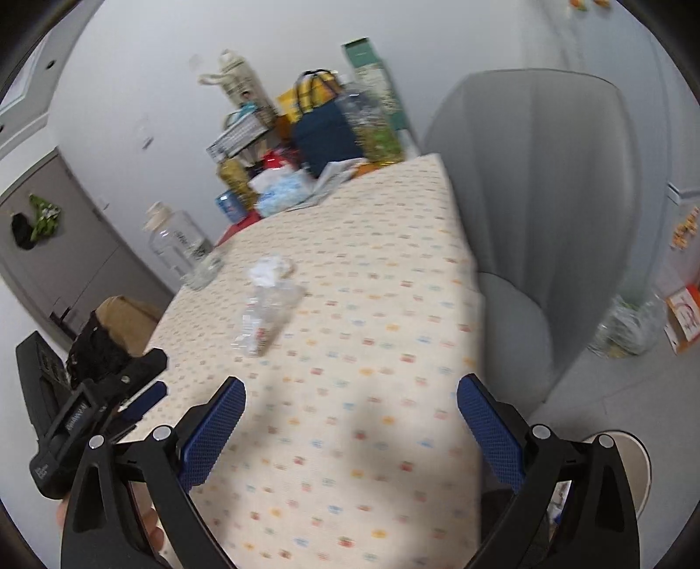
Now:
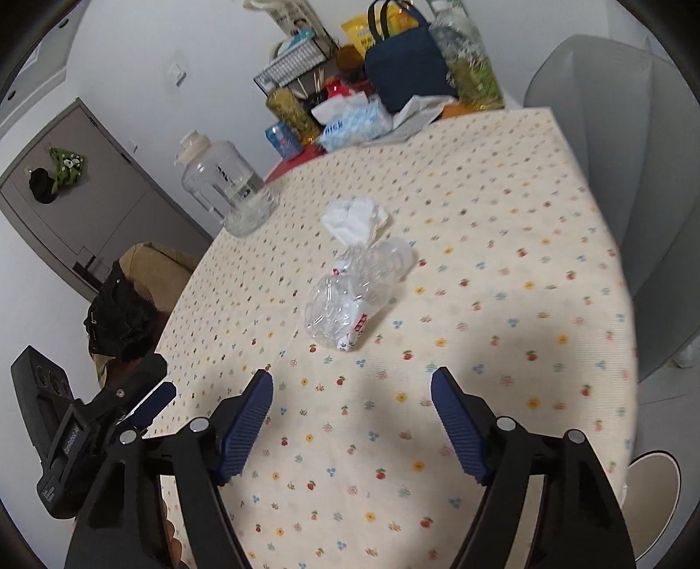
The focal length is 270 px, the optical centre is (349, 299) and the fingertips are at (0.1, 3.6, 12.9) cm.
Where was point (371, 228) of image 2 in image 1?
[277, 275]
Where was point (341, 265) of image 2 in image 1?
[253, 301]
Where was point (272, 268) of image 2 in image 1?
[218, 311]
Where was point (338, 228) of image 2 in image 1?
[259, 277]
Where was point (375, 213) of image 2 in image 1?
[280, 264]
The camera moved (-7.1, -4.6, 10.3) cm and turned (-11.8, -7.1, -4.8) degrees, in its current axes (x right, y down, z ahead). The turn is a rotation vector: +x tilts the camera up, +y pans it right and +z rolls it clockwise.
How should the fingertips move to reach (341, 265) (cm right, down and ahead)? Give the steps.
Match in image 1: (253, 301)
Lens distortion: too large to triangulate
Depth by eye ≈ 23.2 cm
Right of the camera = (x - centre x) * depth / focal length = (341 - 349) * 23.2 / 270 = -0.7 cm
Down from the camera = (y - centre y) * depth / focal length = (265 - 299) * 23.2 / 270 = -2.9 cm
From the fingertips = (right, down, depth) - fingertips = (-0.7, -2.9, 23.2) - (0.1, 3.6, 12.9) = (-0.8, -6.5, 10.3) cm
Between the fingers? no
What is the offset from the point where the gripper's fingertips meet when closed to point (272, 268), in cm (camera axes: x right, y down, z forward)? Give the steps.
Match in image 1: (218, 311)
Lens distortion: too large to triangulate
Depth by eye ≈ 35.5 cm
Right of the camera ≈ -10.6 cm
Down from the camera ≈ -4.3 cm
From the fingertips = (right, down, depth) - fingertips = (-10.6, -4.3, 35.5) - (0.1, 3.6, 12.9) = (-10.7, -7.9, 22.6) cm
Between the fingers? no
